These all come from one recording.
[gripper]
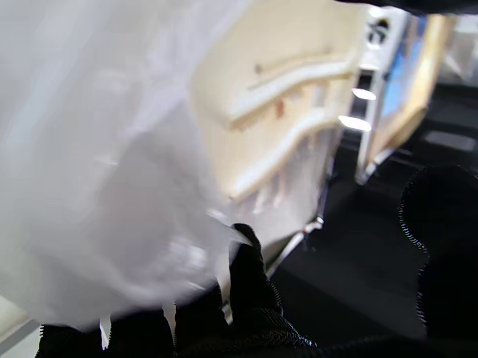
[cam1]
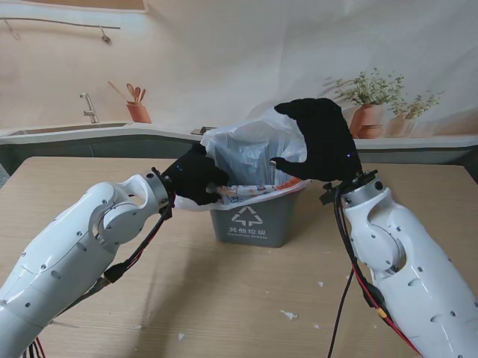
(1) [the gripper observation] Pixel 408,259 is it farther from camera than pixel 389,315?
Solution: yep
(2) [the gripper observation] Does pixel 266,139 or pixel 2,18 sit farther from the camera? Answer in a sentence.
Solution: Of pixel 266,139 and pixel 2,18, the one with the larger depth is pixel 266,139.
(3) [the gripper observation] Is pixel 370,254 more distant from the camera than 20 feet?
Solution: nope
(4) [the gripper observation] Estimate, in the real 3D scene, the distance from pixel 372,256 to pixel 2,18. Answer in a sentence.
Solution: Measured point to point, pixel 372,256 and pixel 2,18 are 9.9 feet apart.
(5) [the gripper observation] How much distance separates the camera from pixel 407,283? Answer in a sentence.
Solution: The camera's distance to pixel 407,283 comes out to 8.1 feet.
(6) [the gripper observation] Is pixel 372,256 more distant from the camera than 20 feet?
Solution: nope
